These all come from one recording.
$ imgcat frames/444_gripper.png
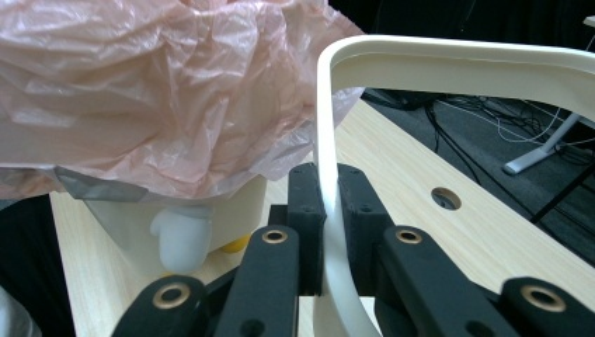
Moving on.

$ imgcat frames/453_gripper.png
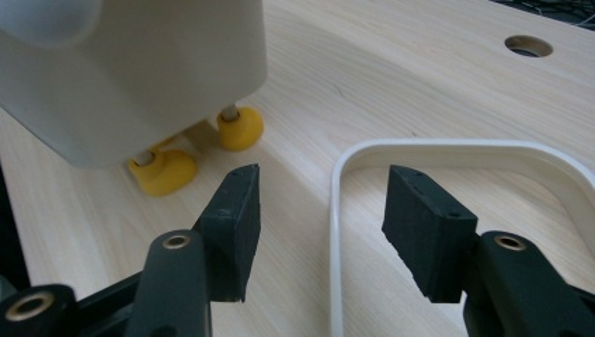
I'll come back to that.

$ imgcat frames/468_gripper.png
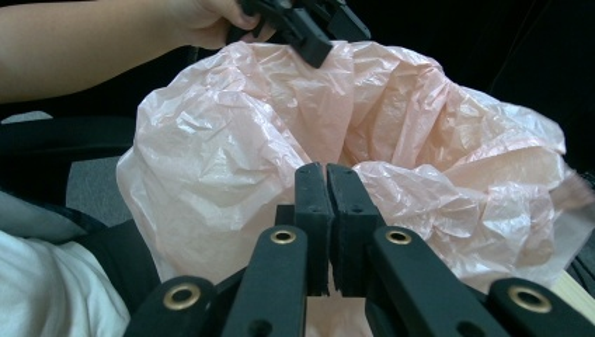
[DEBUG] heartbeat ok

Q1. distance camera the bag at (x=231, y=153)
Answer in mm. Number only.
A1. 141

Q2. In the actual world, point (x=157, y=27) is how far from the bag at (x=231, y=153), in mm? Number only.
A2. 259

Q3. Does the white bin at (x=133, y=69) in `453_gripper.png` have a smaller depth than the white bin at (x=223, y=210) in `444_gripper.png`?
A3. Yep

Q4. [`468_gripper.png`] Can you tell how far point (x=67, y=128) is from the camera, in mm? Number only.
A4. 452

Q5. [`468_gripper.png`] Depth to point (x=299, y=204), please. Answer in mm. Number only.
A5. 81

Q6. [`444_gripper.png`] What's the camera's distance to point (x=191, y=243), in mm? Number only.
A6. 181

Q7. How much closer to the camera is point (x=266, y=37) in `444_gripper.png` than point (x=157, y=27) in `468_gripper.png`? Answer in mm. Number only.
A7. 155

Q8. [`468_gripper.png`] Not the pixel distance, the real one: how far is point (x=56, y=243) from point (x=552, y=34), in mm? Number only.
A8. 1839

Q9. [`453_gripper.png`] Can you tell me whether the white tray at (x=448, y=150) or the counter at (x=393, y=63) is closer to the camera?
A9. white tray

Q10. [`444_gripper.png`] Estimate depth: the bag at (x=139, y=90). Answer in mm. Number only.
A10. 149

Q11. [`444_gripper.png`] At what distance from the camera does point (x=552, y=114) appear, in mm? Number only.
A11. 1905

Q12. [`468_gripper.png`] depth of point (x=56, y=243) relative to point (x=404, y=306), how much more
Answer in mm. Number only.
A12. 404

